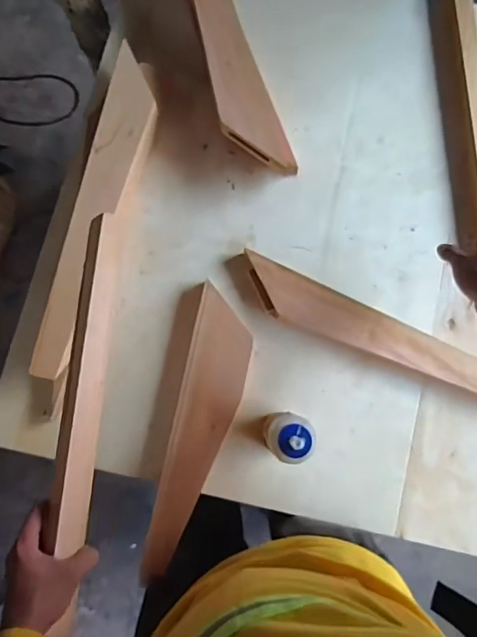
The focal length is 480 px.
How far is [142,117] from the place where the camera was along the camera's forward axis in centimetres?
77.2

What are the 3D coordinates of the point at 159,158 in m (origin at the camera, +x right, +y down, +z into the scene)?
(-0.134, -0.274, 0.820)

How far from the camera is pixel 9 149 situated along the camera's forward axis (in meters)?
1.525

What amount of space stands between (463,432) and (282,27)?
2.439 feet

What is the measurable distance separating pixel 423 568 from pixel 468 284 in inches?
42.32

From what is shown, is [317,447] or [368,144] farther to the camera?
[368,144]

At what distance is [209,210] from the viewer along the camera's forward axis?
0.804m

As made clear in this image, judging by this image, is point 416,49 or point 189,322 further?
point 416,49

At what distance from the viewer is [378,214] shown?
807mm

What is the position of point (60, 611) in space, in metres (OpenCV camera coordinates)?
(-0.184, 0.303, 0.499)

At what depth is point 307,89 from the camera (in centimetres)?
83.5

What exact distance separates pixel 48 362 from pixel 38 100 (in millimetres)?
1247

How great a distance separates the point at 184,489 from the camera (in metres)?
0.708

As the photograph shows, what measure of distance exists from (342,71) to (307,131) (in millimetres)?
132

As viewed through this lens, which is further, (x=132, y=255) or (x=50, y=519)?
(x=132, y=255)

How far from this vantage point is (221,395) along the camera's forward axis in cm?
72.5

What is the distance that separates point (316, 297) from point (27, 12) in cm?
149.0

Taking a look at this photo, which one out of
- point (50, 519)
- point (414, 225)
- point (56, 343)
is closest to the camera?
point (50, 519)

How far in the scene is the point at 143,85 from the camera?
0.774m

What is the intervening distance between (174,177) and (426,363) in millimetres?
512

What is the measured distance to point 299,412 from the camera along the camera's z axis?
75.8cm

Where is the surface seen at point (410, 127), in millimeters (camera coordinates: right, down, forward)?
(302, -335, 823)

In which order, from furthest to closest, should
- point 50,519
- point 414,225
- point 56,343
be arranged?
1. point 414,225
2. point 56,343
3. point 50,519
